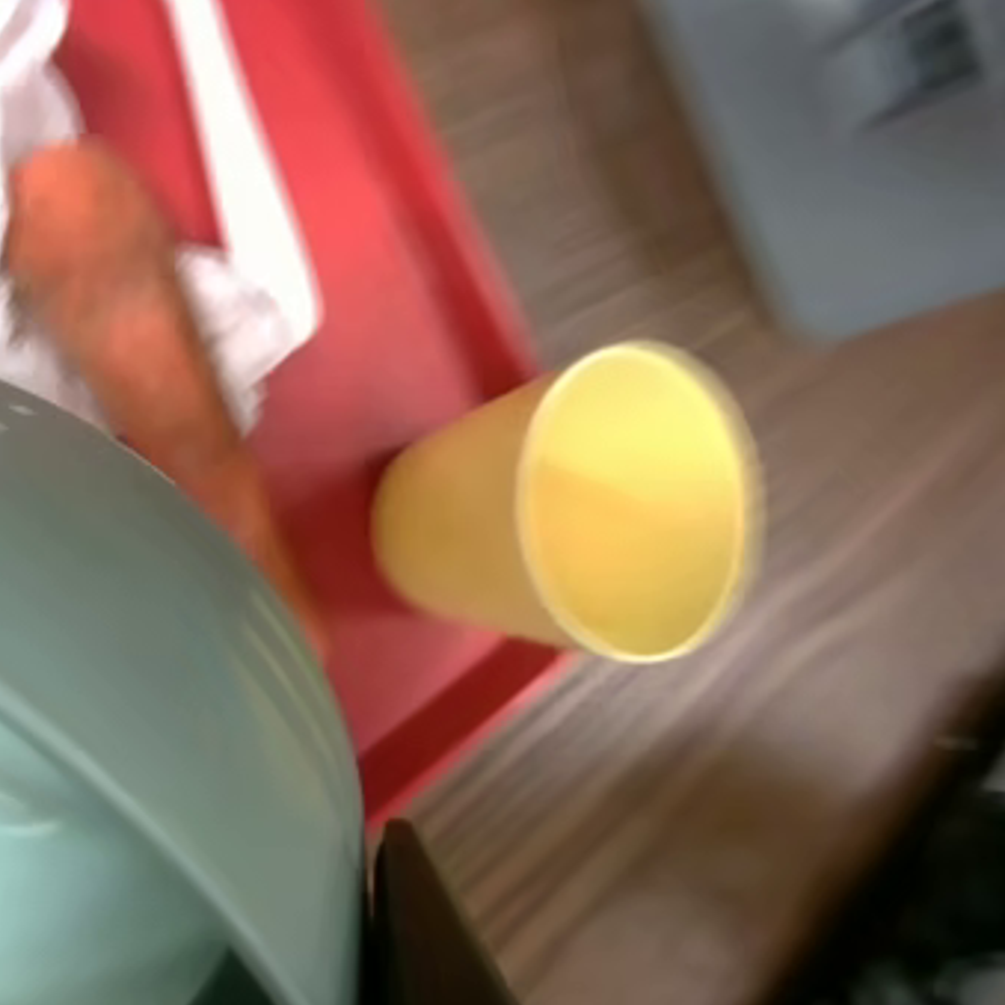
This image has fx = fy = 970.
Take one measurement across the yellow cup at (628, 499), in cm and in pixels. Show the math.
Actual span ≈ 9.2 cm
Edge pixels: (414, 446), (756, 531)
Span in pixels = √((756 - 414)² + (531 - 446)²) = 352 px
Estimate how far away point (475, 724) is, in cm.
28.2
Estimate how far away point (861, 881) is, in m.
0.389
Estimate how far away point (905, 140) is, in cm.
32.5
